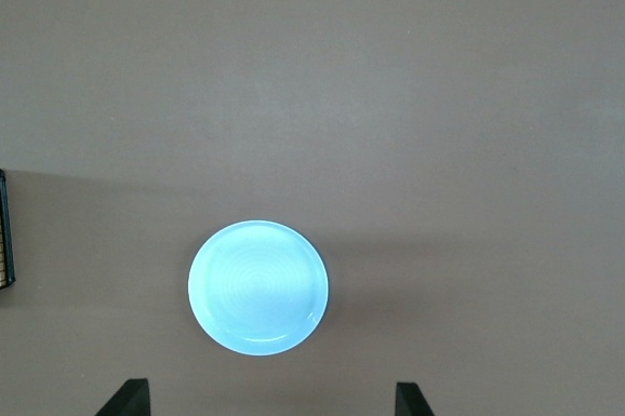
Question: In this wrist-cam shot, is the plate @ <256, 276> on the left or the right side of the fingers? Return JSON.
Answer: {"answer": "left"}

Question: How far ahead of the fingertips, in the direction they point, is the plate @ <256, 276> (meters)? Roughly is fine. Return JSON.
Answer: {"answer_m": 0.40}

